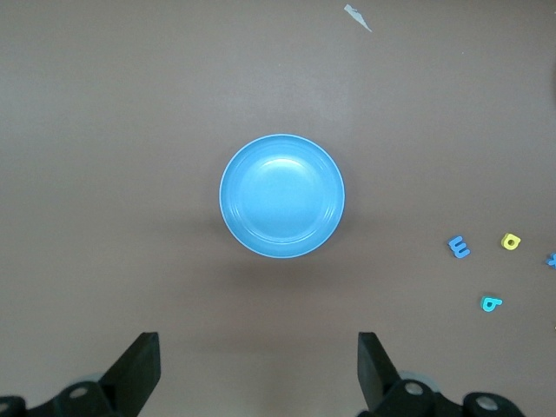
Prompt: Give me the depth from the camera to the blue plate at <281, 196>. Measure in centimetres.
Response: 54.8 centimetres.

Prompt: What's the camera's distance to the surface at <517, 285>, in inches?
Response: 22.7 inches.

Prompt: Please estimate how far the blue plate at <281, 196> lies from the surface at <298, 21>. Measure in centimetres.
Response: 26.8 centimetres.

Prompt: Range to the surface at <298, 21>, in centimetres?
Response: 50.6 centimetres.

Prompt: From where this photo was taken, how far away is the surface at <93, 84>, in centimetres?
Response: 52.6 centimetres.

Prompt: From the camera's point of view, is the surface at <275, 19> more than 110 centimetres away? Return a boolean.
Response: False

